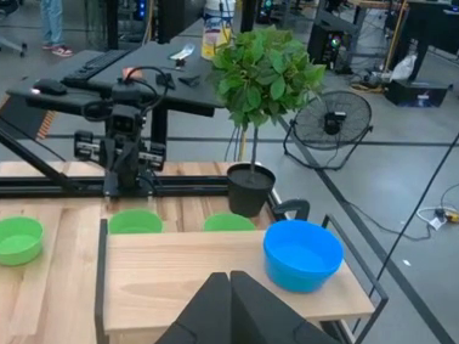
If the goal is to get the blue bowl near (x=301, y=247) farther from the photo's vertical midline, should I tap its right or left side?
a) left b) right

a

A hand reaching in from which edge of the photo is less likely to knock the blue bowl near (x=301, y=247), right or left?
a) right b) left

b

